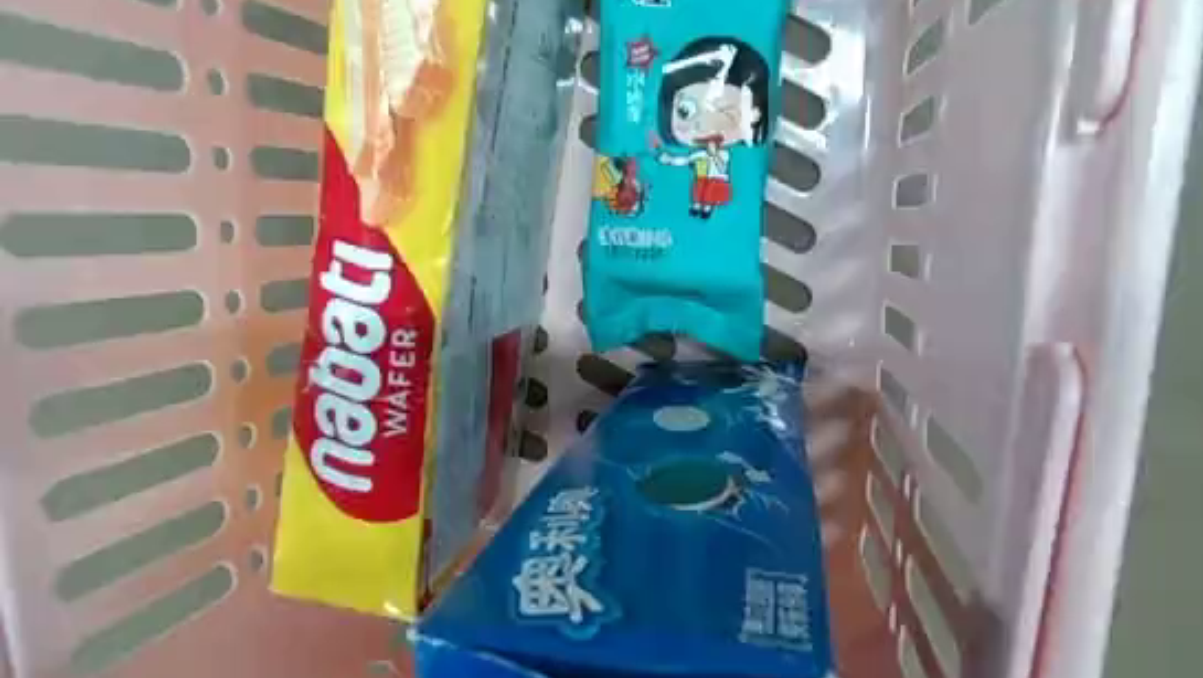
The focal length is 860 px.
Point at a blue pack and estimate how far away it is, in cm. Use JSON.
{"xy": [625, 665], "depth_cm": 9.5}
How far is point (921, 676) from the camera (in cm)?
17.4
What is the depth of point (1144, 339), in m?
0.112
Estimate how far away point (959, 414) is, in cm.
16.0
